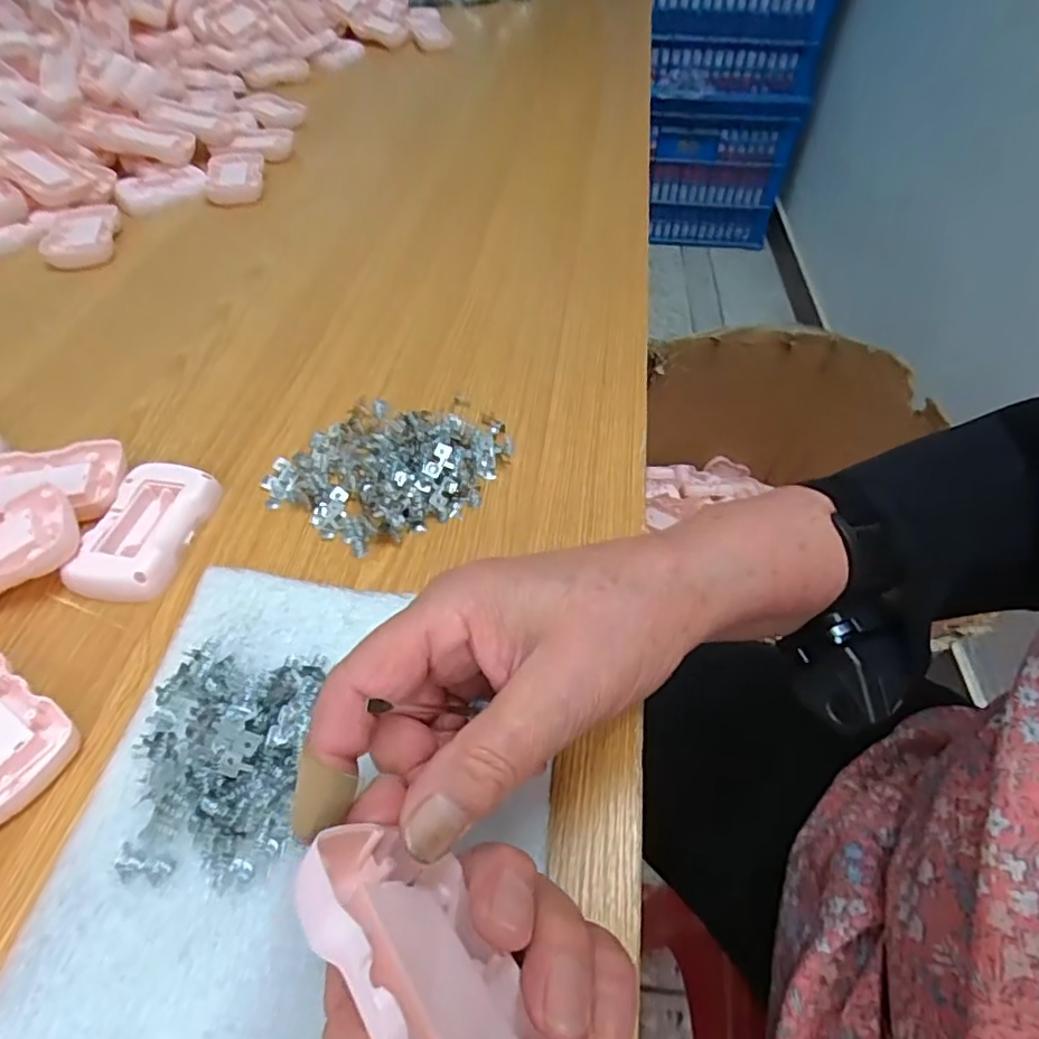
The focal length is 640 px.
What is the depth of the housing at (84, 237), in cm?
56.0
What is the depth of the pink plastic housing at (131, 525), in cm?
35.2
